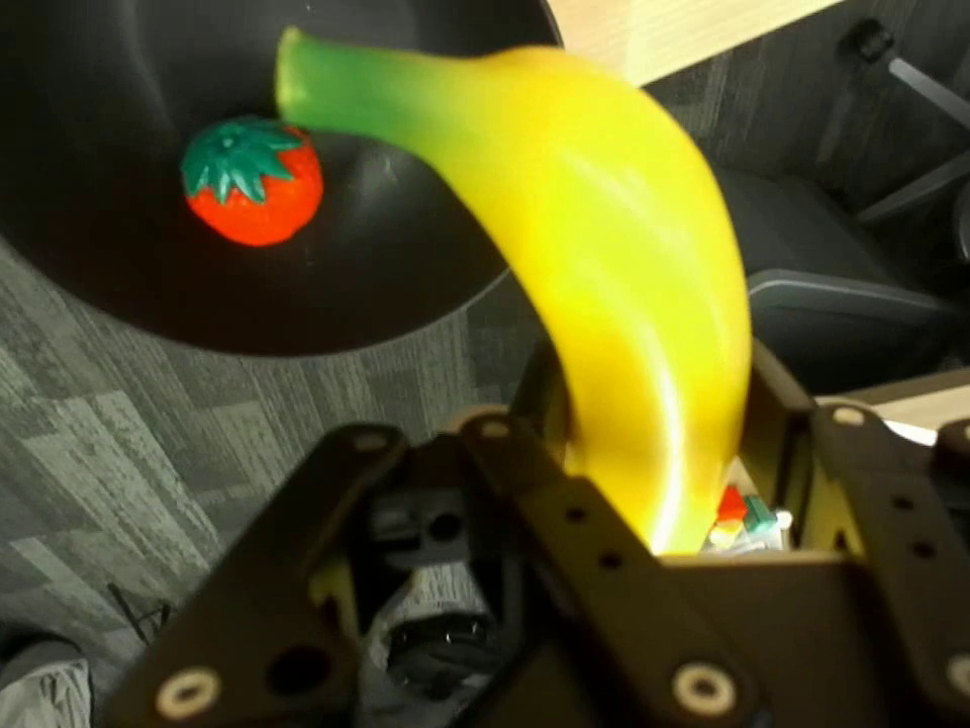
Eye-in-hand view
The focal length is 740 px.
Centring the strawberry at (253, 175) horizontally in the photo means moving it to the right.
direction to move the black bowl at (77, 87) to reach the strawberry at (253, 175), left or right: right
